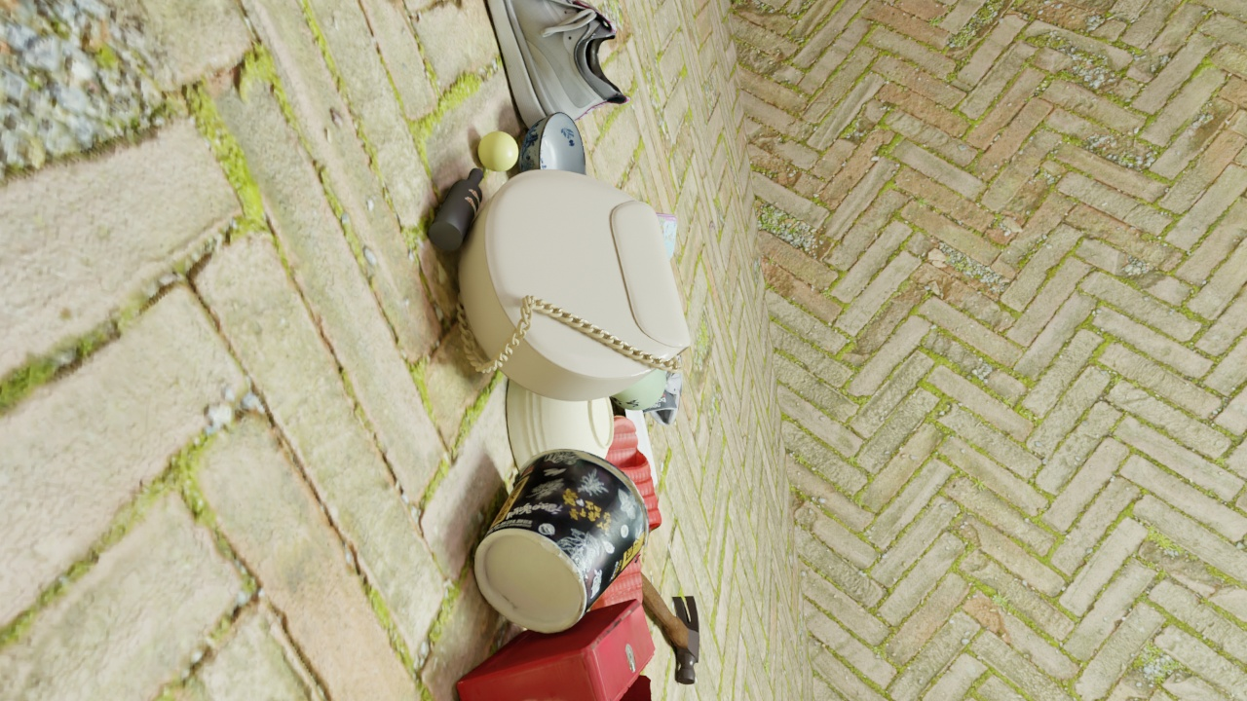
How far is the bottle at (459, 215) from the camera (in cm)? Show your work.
Edges: (477, 167), (440, 251)
Actual size across the line of sight: about 8.3 cm
Size in the image = sqrt((477 - 440)^2 + (251 - 167)^2) = 92 px
Focal length: about 890 px
Distance from the camera = focal length * actual size / size in the image = 890 * 8.3 / 92 = 80.3 cm
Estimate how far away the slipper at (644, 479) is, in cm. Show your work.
Edges: (633, 419), (615, 604)
Actual size across the line of sight: about 21.4 cm
Size in the image = sqrt((633 - 615)^2 + (604 - 419)^2) = 186 px
Distance from the camera = focal length * actual size / size in the image = 890 * 21.4 / 186 = 102.4 cm
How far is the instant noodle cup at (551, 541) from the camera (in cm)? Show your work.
Edges: (617, 468), (493, 608)
Actual size across the line of sight: about 16.4 cm
Size in the image = sqrt((617 - 493)^2 + (608 - 468)^2) = 187 px
Distance from the camera = focal length * actual size / size in the image = 890 * 16.4 / 187 = 78.1 cm
